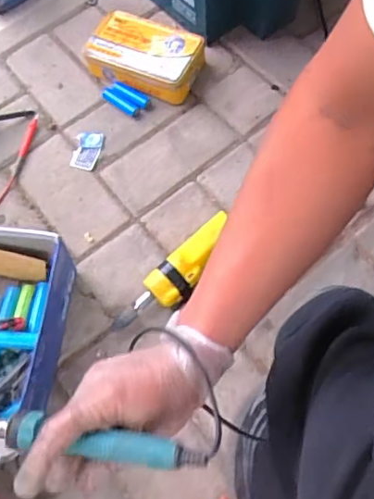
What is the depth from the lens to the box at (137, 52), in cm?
83.8
